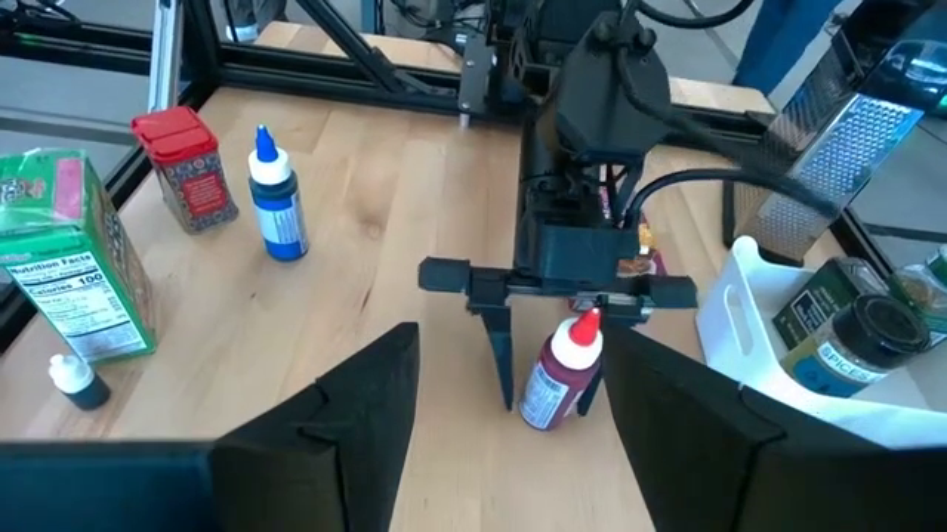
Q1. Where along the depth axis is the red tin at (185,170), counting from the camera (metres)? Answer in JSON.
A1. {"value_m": 0.370}

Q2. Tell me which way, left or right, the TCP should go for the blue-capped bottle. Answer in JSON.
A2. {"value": "left"}

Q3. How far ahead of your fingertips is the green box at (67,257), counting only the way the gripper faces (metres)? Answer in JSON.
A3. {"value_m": 0.145}

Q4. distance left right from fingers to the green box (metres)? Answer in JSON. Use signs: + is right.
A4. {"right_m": -0.229}

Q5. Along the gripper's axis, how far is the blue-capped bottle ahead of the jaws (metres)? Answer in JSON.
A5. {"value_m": 0.254}

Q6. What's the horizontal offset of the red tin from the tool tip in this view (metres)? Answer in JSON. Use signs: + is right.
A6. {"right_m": -0.233}

